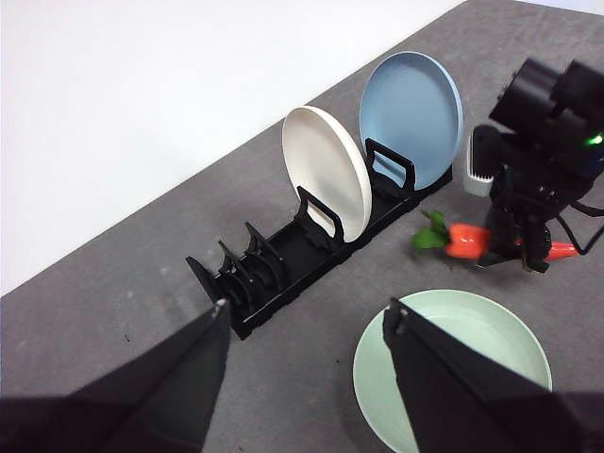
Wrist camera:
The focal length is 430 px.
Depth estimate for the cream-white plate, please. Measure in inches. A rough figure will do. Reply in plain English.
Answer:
It's 25 inches away.
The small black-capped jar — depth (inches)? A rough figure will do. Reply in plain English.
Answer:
No small black-capped jar in view, so I can't say.
